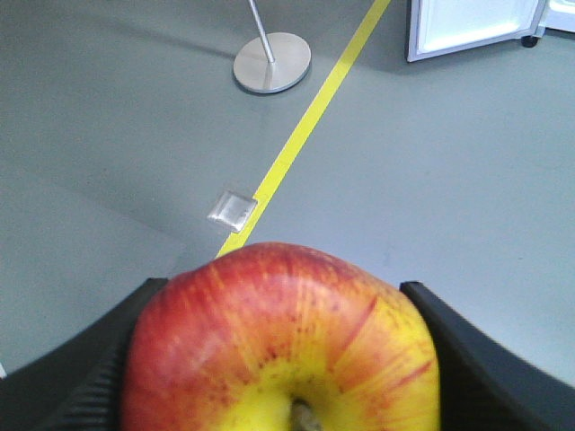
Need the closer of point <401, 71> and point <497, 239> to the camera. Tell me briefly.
Of point <401, 71> and point <497, 239>, nearest the camera position is point <497, 239>.
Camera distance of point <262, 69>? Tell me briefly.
Seen from the camera, point <262, 69> lies at a depth of 1.56 m.
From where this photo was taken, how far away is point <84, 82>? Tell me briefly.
From the lens, point <84, 82> is about 1.76 m away.
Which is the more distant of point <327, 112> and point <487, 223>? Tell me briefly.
Between point <327, 112> and point <487, 223>, the greater distance from the camera belongs to point <327, 112>.
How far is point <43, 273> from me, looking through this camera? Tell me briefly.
The camera sees point <43, 273> at a depth of 1.33 m.
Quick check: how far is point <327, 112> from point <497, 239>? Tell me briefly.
The real-world distance between point <327, 112> and point <497, 239> is approximately 0.63 m.
